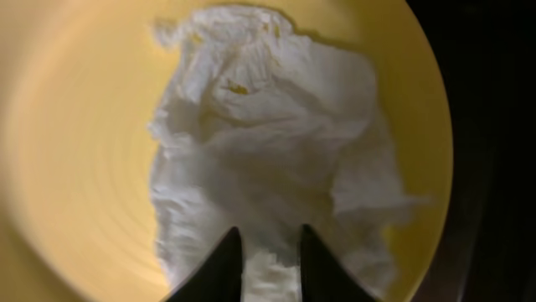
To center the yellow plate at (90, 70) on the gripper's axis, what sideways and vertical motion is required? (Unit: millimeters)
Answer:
Left by 72 mm and up by 55 mm
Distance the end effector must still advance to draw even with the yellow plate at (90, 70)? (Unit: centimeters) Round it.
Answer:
4 cm
